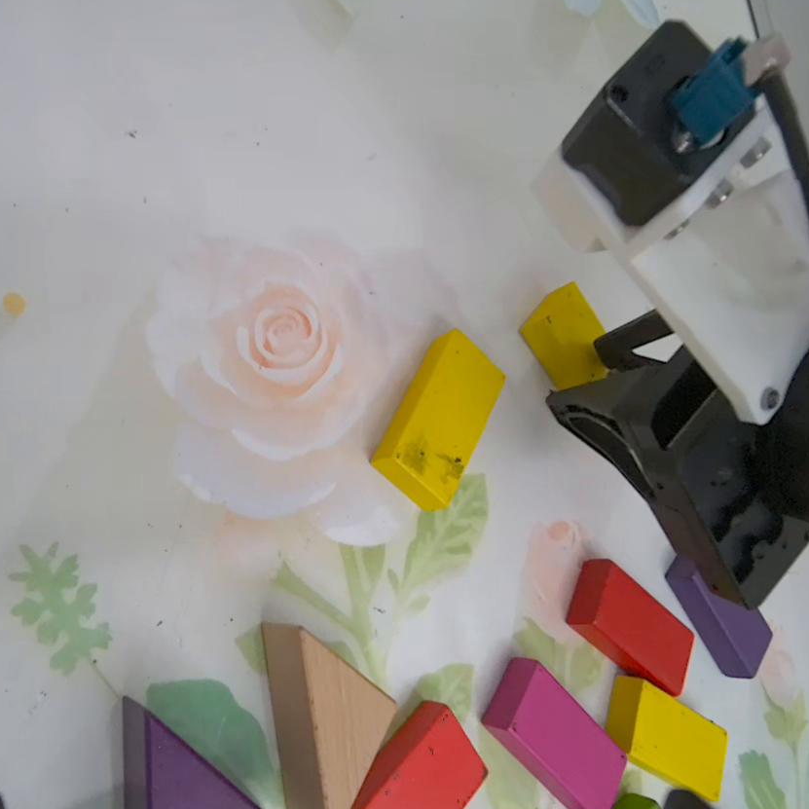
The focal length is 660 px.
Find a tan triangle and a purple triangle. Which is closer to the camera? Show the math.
Tan triangle: pixel (321, 722), depth ≈ 18.9 cm
Purple triangle: pixel (184, 808), depth ≈ 16.6 cm
Depths: 16.6 < 18.9
Answer: purple triangle
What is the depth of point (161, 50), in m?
0.23
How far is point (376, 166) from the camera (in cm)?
26.8
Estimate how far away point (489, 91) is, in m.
0.31
